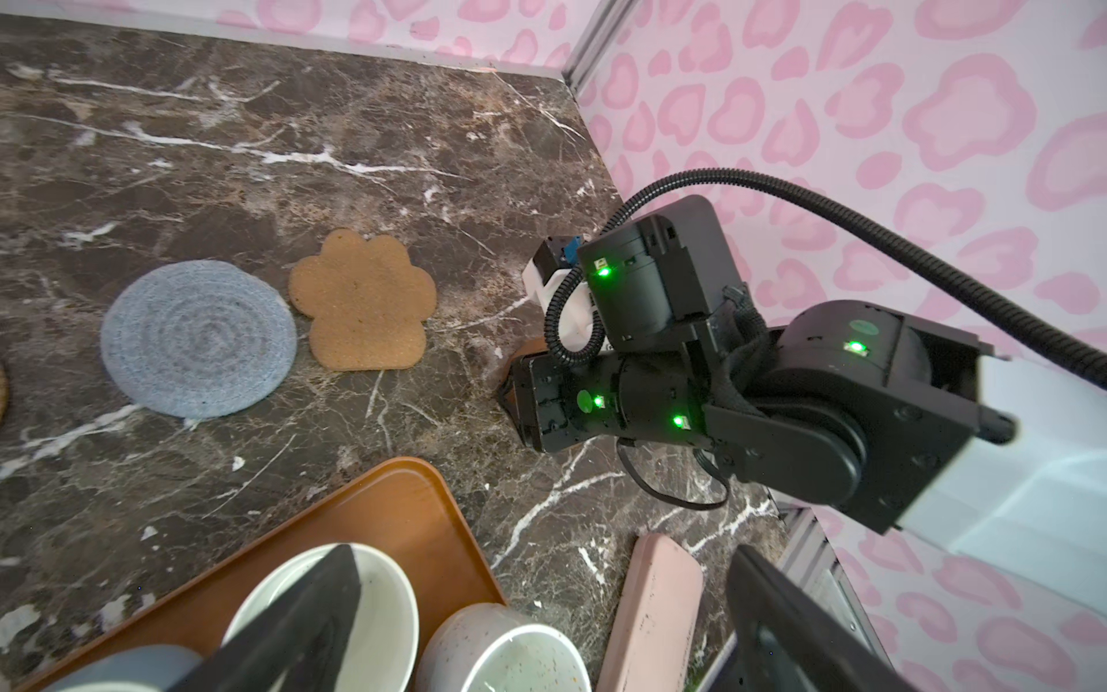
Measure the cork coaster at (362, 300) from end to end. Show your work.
Actual size ~ 11.4 cm
Opposite edges: (363, 238), (363, 370)
Apparent size = 370 - 238 = 132 px
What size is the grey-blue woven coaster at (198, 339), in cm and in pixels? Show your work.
Actual size ~ 10.8 cm
Opposite edges: (182, 262), (213, 417)
Apparent size = sqrt((213 - 182)**2 + (417 - 262)**2) = 158 px
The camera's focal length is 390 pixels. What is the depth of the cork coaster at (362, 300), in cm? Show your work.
Distance from the camera = focal length * actual size / apparent size = 390 * 11.4 / 132 = 33.7 cm
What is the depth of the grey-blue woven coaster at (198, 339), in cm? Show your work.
Distance from the camera = focal length * actual size / apparent size = 390 * 10.8 / 158 = 26.7 cm
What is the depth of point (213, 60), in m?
0.341
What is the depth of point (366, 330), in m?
0.325
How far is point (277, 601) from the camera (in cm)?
7.4
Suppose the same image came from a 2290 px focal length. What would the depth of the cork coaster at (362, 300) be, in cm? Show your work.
Distance from the camera = focal length * actual size / apparent size = 2290 * 11.4 / 132 = 197.8 cm
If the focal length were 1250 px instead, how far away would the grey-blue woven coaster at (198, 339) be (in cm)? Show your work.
Distance from the camera = focal length * actual size / apparent size = 1250 * 10.8 / 158 = 85.4 cm
